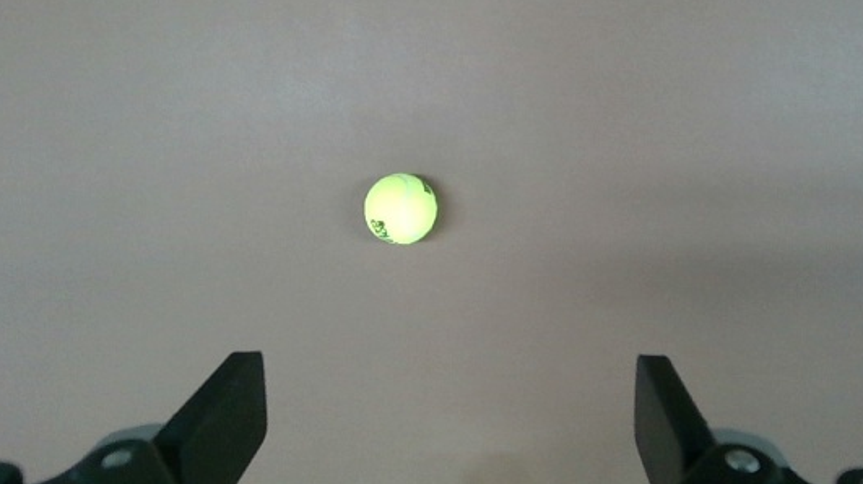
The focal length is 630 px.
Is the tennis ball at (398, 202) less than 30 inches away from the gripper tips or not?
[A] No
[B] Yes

[B] Yes

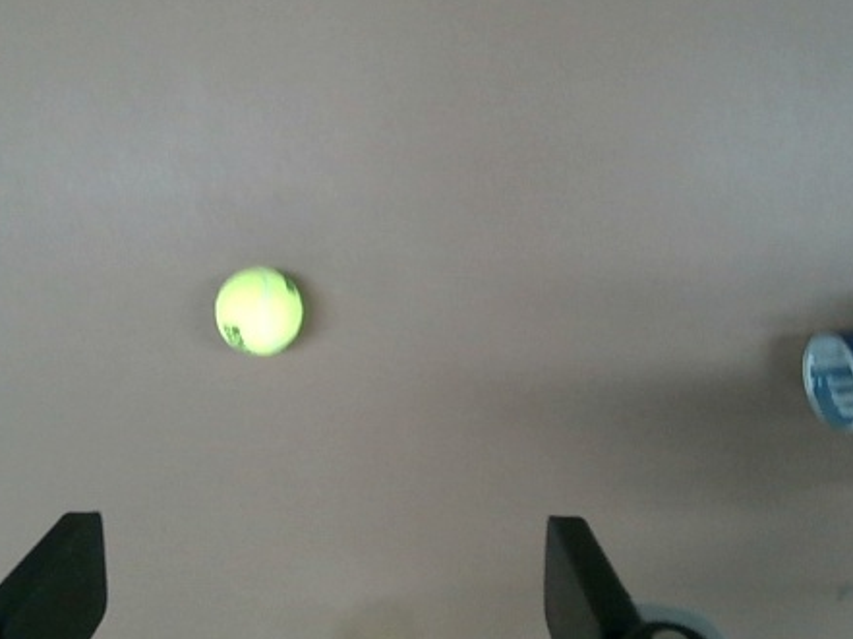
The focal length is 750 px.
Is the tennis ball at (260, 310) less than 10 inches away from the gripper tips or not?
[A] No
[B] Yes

[A] No

